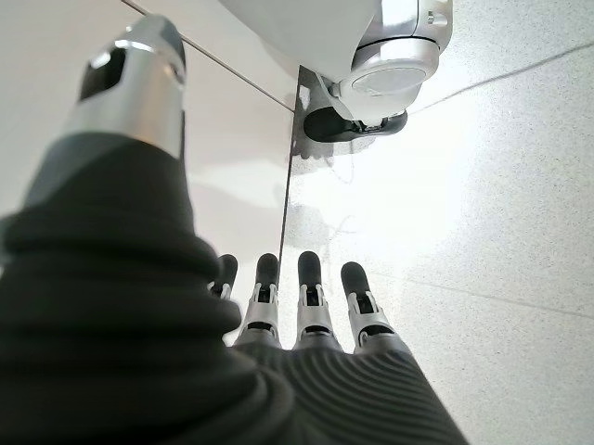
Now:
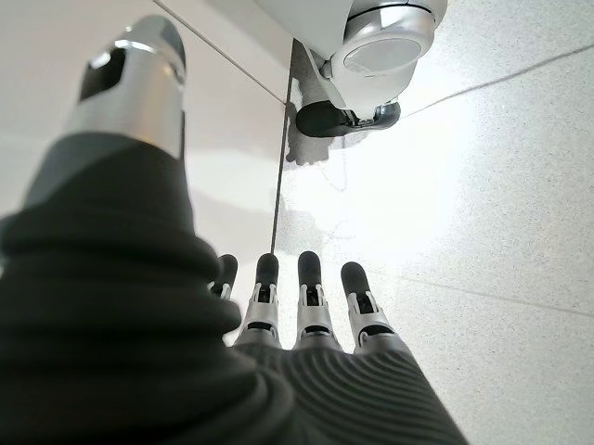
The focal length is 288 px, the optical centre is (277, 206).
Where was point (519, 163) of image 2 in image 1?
[525, 168]
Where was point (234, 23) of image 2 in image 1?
[245, 42]
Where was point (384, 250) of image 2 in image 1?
[391, 253]
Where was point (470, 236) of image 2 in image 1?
[475, 240]
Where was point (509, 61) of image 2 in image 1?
[516, 67]
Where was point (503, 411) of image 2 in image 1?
[507, 410]
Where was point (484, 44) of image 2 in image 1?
[492, 49]
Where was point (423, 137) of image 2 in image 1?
[430, 142]
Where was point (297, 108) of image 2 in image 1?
[305, 114]
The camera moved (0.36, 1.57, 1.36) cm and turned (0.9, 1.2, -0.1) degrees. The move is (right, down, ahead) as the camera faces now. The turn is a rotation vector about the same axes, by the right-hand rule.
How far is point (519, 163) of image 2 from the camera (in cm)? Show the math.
Same point in image 1: (525, 168)
Lens distortion: too large to triangulate
Depth ≈ 47.4 cm
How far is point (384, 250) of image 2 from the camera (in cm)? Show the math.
Same point in image 1: (391, 253)
Lens distortion: small
Corrected for the turn = (391, 253) rotated by (-0.9, -1.2, 0.1) degrees = (384, 257)
Parallax in y = 257 − 250 = 7 px, too small to triangulate
Depth ≈ 54.6 cm
